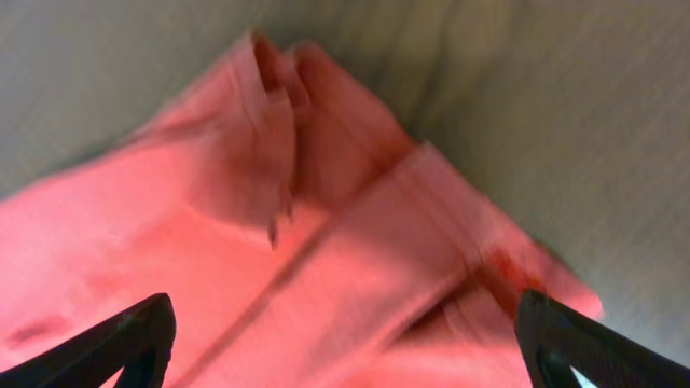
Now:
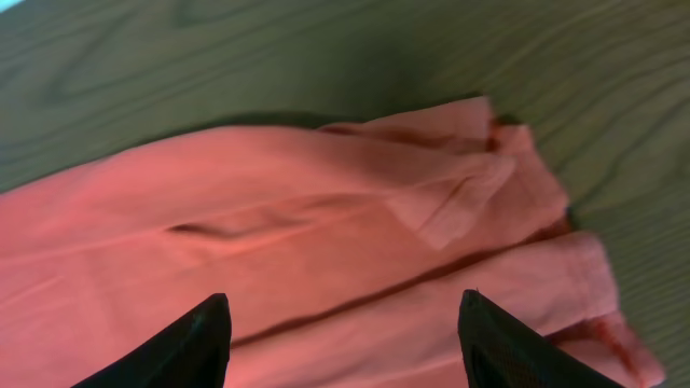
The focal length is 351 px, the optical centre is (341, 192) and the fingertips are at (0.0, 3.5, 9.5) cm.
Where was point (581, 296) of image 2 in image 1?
[446, 237]
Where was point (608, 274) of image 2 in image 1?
[466, 189]
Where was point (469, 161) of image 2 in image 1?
[250, 119]
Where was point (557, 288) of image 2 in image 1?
[416, 241]
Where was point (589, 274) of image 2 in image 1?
[444, 203]
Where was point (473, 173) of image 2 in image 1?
[254, 133]
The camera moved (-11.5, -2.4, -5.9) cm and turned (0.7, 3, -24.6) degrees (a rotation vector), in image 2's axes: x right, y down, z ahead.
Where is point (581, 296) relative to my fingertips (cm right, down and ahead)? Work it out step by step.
Match in image 1: (446, 237)
Lens distortion: small
Corrected for the turn = (446, 237) rotated by (-0.7, -3, 24.6) degrees = (398, 276)
Parallax in x = 398 − 581 = -183 px
Pixels from centre = 398 − 341 = 57 px
Depth = (focal length × move right − pixels from centre × move ahead) ÷ parallax = (351 × (-11.5) − 57 × (-5.9)) ÷ (-183) = (-4036.5 − (-336.3)) ÷ (-183) = -3700.2 ÷ (-183) = 20.2 cm
Right of the camera ≈ 14.0 cm
Down from the camera ≈ 6.1 cm
Offset = (right, down, depth) − fingertips = (14.0, 6.1, 20.2) − (0.0, 3.5, 9.5) = (14.0, 2.6, 10.7) cm
If I closed now, would that point be between the fingertips? no
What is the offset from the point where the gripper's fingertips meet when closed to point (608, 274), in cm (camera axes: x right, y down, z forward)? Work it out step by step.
Match in image 1: (466, 189)
Lens distortion: small
Corrected for the turn = (466, 189) rotated by (-0.7, -3, 24.6) degrees = (436, 241)
Parallax in x = 436 − 608 = -172 px
Pixels from centre = 436 − 341 = 95 px
Depth = (focal length × move right − pixels from centre × move ahead) ÷ parallax = (351 × (-11.5) − 95 × (-5.9)) ÷ (-172) = (-4036.5 − (-560.5)) ÷ (-172) = -3476 ÷ (-172) = 20.2 cm
Right of the camera ≈ 15.6 cm
Down from the camera ≈ 4.8 cm
Offset = (right, down, depth) − fingertips = (15.6, 4.8, 20.2) − (0.0, 3.5, 9.5) = (15.6, 1.3, 10.7) cm
If I closed now, would that point be between the fingertips? no
